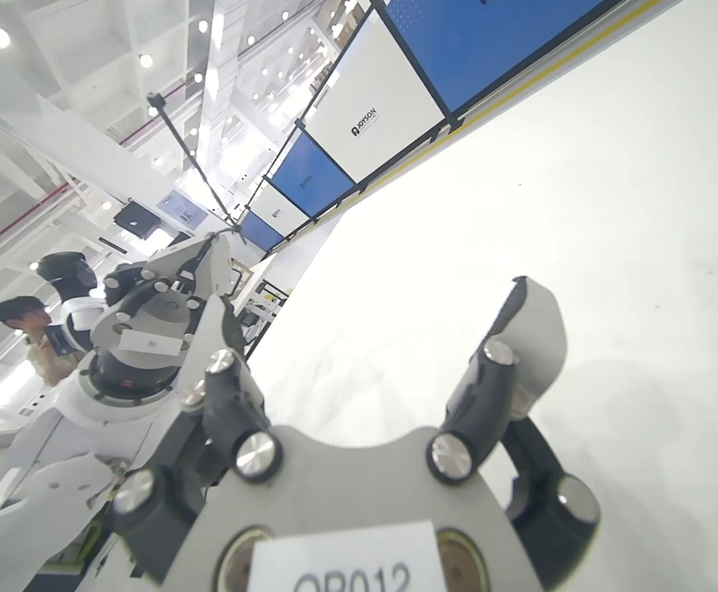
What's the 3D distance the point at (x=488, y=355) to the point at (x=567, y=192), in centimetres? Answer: approx. 24.1 centimetres
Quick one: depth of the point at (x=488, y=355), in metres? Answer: approx. 0.073 metres
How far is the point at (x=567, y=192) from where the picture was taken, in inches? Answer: approx. 9.2 inches
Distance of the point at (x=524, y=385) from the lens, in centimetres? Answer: approx. 7.5 centimetres
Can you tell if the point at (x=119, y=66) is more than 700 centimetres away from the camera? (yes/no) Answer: no
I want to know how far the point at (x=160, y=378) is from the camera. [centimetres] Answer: approx. 21.8 centimetres
